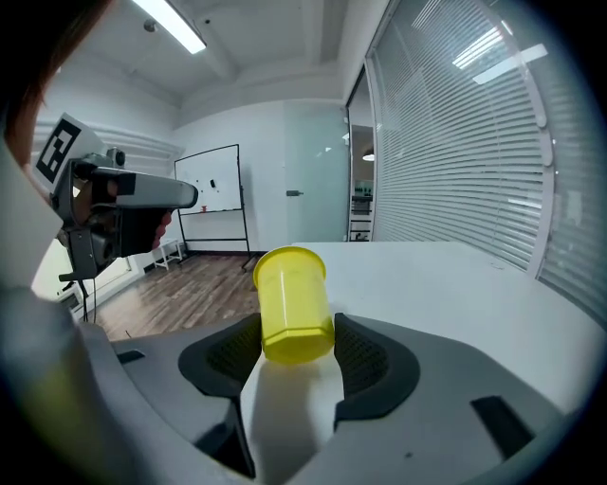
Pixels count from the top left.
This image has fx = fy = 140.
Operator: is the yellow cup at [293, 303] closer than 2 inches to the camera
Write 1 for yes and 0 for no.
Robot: 0
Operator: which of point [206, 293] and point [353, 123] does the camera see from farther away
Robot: point [353, 123]
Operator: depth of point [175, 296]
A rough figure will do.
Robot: 50 inches
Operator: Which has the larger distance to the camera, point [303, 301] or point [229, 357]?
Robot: point [303, 301]
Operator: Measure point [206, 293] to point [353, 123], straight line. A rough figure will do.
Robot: 114 inches
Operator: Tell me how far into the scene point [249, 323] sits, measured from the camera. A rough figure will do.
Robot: 3 inches
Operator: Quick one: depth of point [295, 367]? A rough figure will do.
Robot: 4 inches
